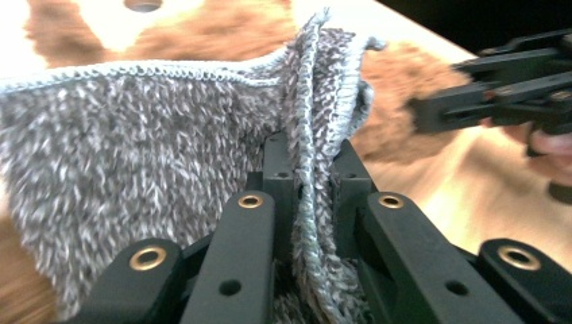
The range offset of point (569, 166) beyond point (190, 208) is 4.7 centimetres.
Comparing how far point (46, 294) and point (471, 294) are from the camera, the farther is point (46, 294).
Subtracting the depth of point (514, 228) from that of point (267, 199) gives -15.2 centimetres.
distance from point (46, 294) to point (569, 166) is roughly 30.8 centimetres
